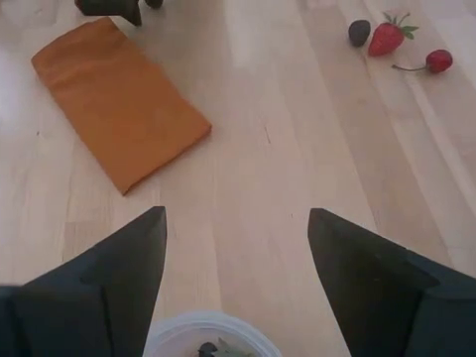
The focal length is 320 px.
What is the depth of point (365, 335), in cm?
7.6
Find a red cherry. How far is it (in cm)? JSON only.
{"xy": [438, 60], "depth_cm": 33.0}
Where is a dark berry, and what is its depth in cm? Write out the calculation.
Position in the image: (359, 32)
Edge pixels: (359, 20), (359, 47)
Size in the image = 47 - 20 = 27 px
True size: about 2.9 cm
Distance = focal length * true size / size in the image = 320 * 2.9 / 27 = 34.4 cm
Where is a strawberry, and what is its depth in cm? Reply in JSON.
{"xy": [386, 37], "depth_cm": 34.4}
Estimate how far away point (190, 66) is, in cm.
38.5
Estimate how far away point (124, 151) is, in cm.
33.1
